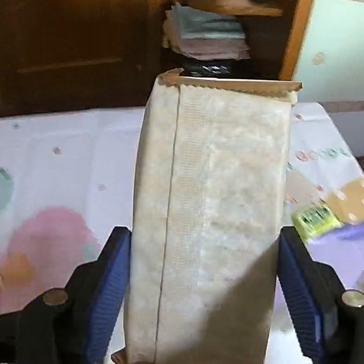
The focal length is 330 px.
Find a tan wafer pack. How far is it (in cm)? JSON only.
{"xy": [209, 218], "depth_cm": 11.2}
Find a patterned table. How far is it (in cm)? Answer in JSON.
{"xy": [30, 164], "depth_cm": 48.2}
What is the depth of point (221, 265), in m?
0.110
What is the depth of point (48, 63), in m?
1.480
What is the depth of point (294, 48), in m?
0.945
